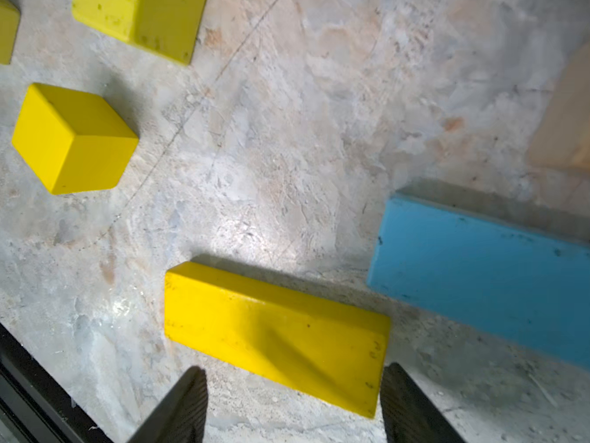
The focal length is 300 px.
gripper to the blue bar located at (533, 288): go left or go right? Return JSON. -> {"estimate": "right"}
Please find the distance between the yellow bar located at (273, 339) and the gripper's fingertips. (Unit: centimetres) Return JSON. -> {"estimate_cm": 1.5}
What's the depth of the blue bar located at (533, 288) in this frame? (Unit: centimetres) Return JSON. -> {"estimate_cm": 7.7}
